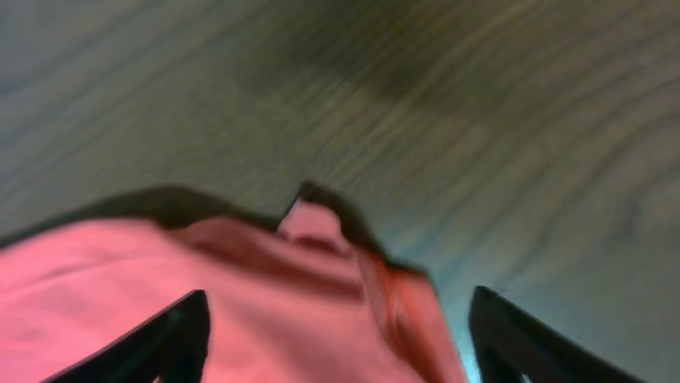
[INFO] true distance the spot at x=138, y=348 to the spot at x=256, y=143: 5.2 inches
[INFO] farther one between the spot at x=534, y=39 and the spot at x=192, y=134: The spot at x=192, y=134
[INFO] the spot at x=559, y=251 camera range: 6.6 inches
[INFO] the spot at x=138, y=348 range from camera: 2.6 inches
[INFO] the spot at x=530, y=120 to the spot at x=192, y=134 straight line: 6.8 inches
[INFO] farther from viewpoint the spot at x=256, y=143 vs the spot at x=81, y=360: The spot at x=81, y=360
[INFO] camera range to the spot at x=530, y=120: 6.4 inches
